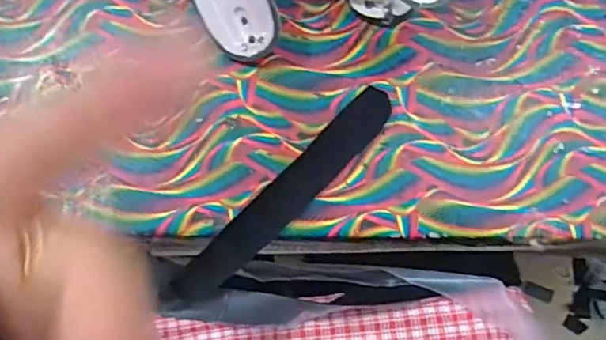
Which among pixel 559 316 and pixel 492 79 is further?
pixel 559 316

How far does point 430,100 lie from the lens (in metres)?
0.33

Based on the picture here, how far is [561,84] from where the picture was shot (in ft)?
1.09

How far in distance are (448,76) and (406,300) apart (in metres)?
0.15

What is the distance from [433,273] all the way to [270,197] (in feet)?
0.42

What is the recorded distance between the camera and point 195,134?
1.078 ft

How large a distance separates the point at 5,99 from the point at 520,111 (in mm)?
324

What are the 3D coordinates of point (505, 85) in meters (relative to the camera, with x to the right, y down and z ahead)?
(0.126, -0.053, 0.332)

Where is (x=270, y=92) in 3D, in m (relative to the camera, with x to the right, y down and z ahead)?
(-0.021, -0.048, 0.334)

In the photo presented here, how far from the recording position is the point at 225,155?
0.33 metres

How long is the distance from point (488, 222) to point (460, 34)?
12.1cm

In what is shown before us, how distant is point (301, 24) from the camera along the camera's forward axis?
0.34 metres

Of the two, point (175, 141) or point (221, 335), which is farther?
point (221, 335)

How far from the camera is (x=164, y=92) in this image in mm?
336

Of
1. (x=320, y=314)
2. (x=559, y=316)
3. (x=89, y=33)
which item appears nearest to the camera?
(x=89, y=33)

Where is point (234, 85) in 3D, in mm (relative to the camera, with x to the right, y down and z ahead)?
(-43, -53, 336)

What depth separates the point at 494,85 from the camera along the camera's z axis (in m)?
0.33

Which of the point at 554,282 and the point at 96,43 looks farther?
the point at 554,282

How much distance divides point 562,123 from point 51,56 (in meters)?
0.33

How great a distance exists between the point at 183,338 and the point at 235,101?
0.624ft

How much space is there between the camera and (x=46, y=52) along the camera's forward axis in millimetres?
346

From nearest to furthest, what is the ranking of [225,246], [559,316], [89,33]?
1. [225,246]
2. [89,33]
3. [559,316]

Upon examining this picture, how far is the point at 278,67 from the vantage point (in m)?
0.34
